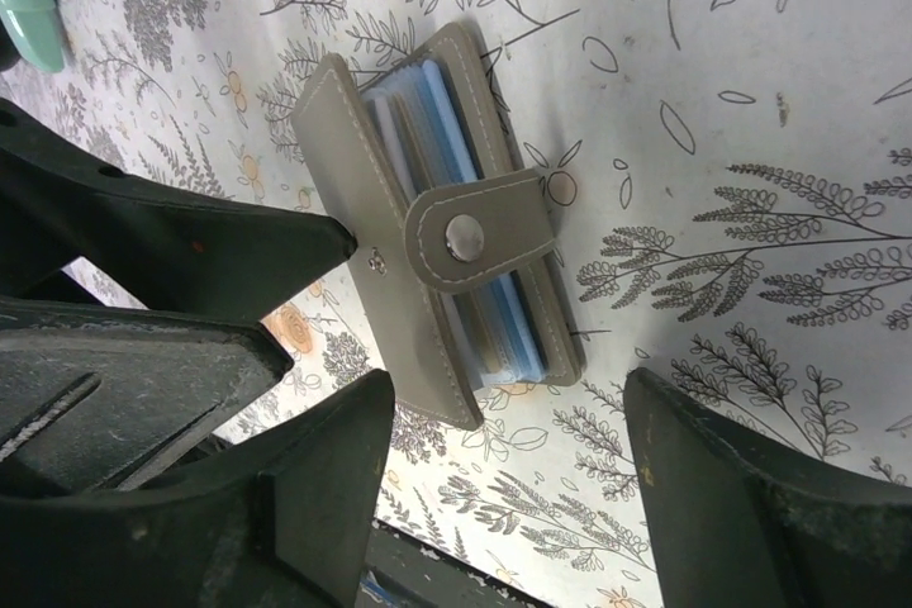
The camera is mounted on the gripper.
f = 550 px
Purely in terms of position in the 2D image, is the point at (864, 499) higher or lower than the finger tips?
lower

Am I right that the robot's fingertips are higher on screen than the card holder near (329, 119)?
no

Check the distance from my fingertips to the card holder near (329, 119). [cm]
8.7

